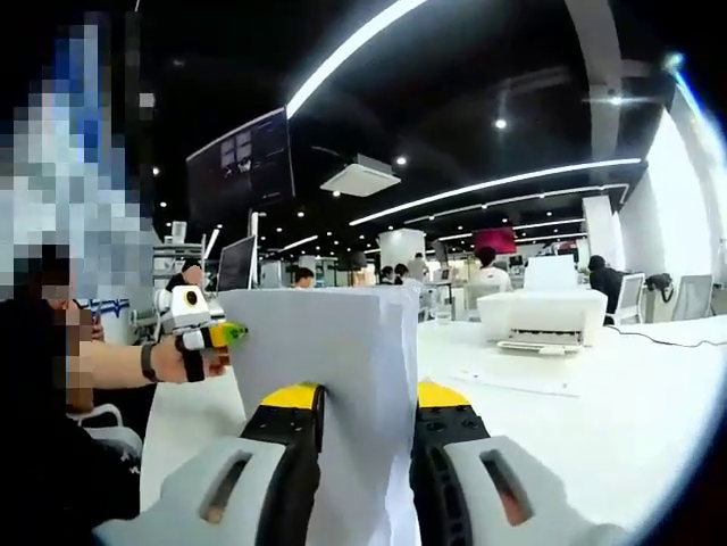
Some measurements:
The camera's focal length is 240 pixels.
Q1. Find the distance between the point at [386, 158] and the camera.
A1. 321 cm

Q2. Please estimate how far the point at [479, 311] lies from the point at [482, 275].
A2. 199 cm

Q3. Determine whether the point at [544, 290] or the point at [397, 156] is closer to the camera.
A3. The point at [544, 290]

